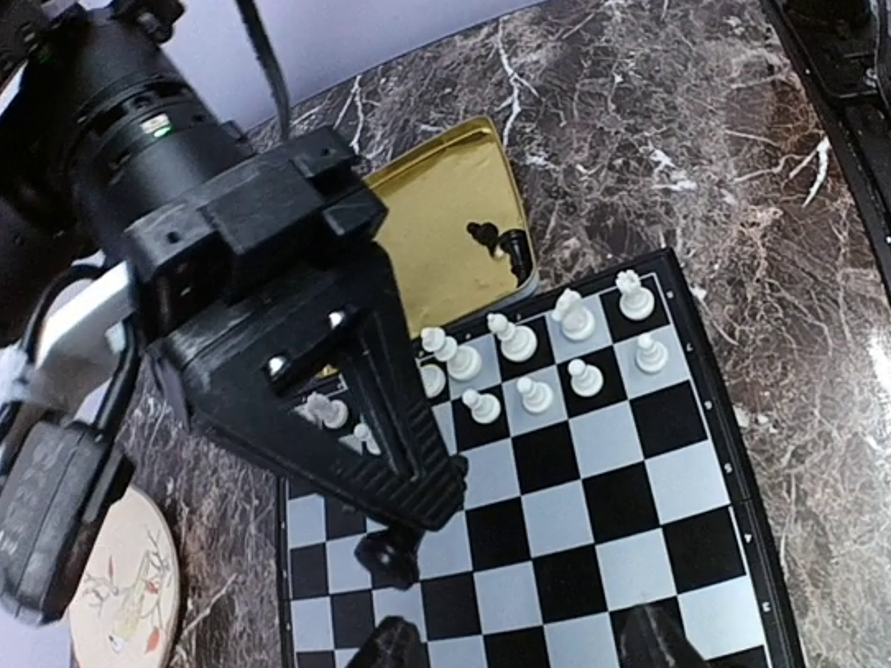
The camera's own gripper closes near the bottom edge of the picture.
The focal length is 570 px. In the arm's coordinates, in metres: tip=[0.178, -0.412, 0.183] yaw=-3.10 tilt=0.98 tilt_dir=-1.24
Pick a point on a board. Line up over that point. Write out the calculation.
Board: pixel (614, 501)
Going straight down, the gripper lands at: (670, 620)
Gap right in the image ~ -0.020 m
Gap up in the image ~ 0.058 m
Image right, in the arm's axes = (cos(yaw), sin(yaw)) = (cos(-3.10), sin(-3.10)) = (-0.999, -0.042)
Image up, in the arm's axes = (-sin(yaw), cos(yaw)) = (0.042, -0.999)
Move = gap right * image right + gap up * image up = -0.020 * (-0.999, -0.042) + 0.058 * (0.042, -0.999) = (0.022, -0.057) m
Goal = tip + move = (0.178, -0.412) + (0.022, -0.057) = (0.200, -0.469) m
Length of the move = sqrt(0.022**2 + (-0.057)**2) = 0.061 m
Lined up before the move (within 0.02 m)? 0.061 >= 0.02, so no
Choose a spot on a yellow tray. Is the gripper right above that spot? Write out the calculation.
Yellow tray: pixel (452, 181)
Going straight down, the gripper lands at: (670, 620)
Gap right in the image ~ -0.119 m
Gap up in the image ~ 0.304 m
Image right, in the arm's axes = (cos(yaw), sin(yaw)) = (cos(-3.10), sin(-3.10)) = (-0.999, -0.042)
Image up, in the arm's axes = (-sin(yaw), cos(yaw)) = (0.042, -0.999)
Move = gap right * image right + gap up * image up = -0.119 * (-0.999, -0.042) + 0.304 * (0.042, -0.999) = (0.132, -0.299) m
Goal = tip + move = (0.178, -0.412) + (0.132, -0.299) = (0.310, -0.711) m
Length of the move = sqrt(0.132**2 + (-0.299)**2) = 0.327 m
Lined up (within 0.02 m)? 0.327 >= 0.02, so no
